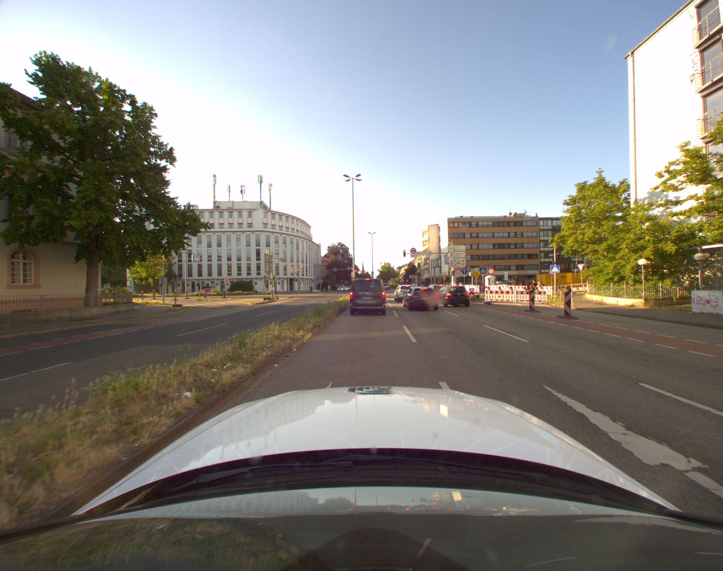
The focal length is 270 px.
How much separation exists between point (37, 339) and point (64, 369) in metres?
7.47

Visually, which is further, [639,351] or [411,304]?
[411,304]

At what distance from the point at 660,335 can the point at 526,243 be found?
7105 cm

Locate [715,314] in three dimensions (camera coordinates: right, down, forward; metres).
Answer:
(14.88, 1.28, 11.55)

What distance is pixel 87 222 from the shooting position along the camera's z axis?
44.6 feet

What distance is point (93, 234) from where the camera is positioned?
57.0 feet

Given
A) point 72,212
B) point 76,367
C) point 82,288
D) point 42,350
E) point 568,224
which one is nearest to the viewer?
point 76,367

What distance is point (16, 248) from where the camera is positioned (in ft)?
52.5

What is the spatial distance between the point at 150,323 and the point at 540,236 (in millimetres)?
80447

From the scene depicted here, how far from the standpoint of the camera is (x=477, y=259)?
6681cm

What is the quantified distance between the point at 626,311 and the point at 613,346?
35.2 feet

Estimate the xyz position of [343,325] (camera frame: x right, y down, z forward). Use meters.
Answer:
(-0.89, 1.58, 10.32)

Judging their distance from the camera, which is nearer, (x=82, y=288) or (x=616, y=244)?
(x=616, y=244)

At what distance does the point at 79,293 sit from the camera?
19282 mm

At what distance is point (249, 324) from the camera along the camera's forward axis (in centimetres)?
1117

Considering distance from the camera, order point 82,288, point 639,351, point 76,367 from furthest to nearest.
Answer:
point 82,288 > point 639,351 > point 76,367

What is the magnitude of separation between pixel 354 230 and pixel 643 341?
1089 inches

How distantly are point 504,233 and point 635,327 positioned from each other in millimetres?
67239

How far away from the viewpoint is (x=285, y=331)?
306 inches

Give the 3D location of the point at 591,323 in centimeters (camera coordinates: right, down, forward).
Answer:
(859, 150, 1034)

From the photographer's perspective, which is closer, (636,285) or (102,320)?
(102,320)

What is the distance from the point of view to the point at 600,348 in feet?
20.7

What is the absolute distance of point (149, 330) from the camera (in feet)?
35.6
